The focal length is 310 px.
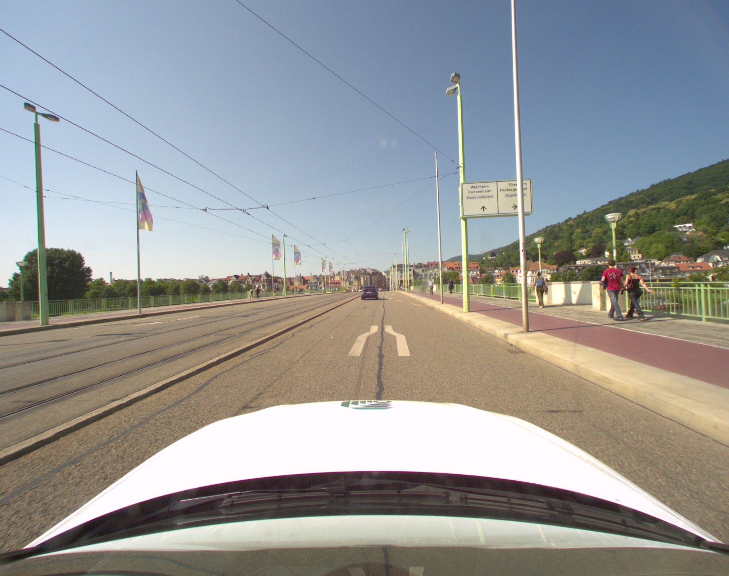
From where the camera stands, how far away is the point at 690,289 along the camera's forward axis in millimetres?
8519

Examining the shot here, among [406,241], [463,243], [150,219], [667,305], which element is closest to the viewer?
[667,305]

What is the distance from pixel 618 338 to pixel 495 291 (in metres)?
17.5

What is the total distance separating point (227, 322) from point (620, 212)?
15.7m

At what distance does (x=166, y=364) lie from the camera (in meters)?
6.01

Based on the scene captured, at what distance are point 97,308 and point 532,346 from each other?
95.5 ft

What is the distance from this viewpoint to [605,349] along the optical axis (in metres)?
5.86

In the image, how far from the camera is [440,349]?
282 inches

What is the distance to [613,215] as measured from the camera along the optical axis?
1106 centimetres

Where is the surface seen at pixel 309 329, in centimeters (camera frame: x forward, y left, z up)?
(1098, 195, -146)

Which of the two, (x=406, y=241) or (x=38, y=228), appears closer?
(x=38, y=228)

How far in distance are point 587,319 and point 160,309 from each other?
97.1 ft

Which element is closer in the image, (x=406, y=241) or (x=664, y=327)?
(x=664, y=327)

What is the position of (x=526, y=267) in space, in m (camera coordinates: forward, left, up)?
(8.29, -4.31, 0.55)

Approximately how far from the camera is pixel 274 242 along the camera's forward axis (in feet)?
157

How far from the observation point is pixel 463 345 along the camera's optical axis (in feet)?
25.1

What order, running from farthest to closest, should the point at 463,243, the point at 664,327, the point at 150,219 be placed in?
the point at 150,219, the point at 463,243, the point at 664,327

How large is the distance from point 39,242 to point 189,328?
1116 centimetres

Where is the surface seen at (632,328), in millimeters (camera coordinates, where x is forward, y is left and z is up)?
(7816, -6696, -1001)

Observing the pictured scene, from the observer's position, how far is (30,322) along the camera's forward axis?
55.6 feet

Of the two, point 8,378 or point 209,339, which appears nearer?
point 8,378

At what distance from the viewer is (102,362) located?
6376 mm

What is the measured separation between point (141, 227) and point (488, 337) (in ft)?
77.7
